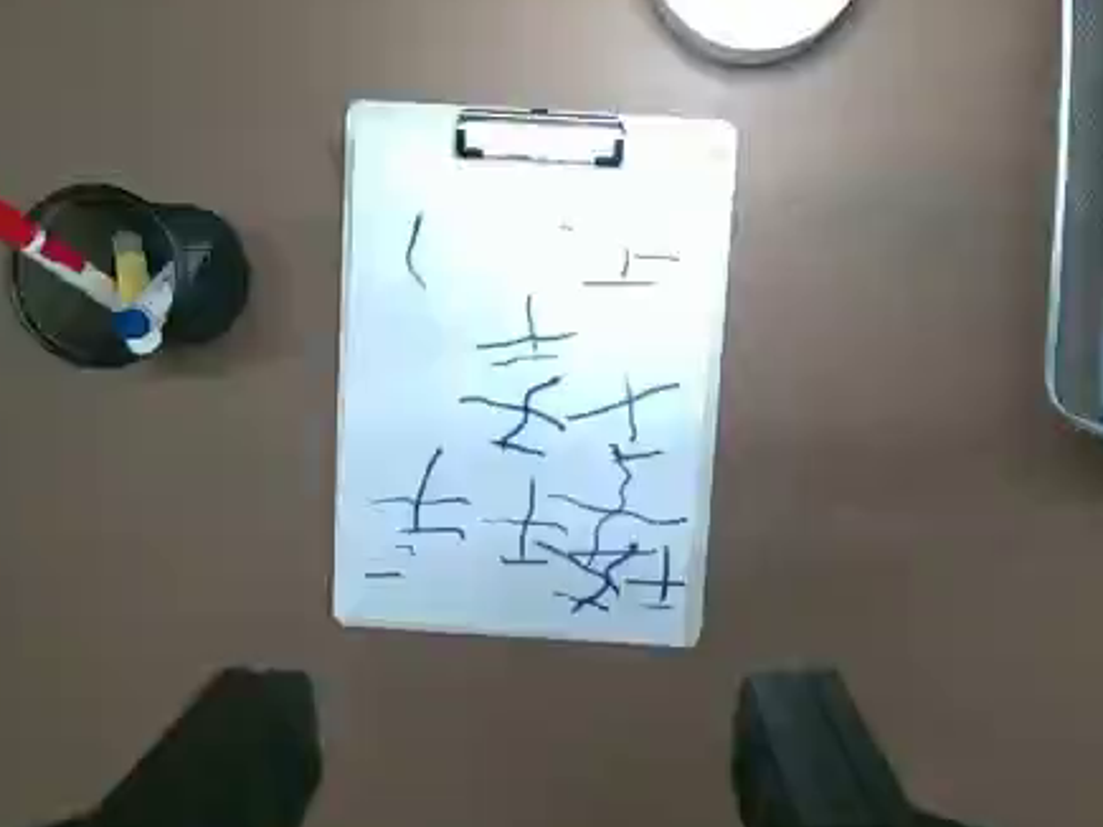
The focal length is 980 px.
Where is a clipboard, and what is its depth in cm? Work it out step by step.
Position in the image: (533, 290)
Opposite edges: (511, 634), (543, 112)
Size in pixels = sqrt((543 - 511)^2 + (634 - 112)^2) = 523 px
Actual size: about 30.7 cm
Distance = focal length * actual size / size in pixels = 980 * 30.7 / 523 = 57.5 cm
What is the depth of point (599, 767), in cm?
60.2
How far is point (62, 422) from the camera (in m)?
0.58
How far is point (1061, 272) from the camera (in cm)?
51.4
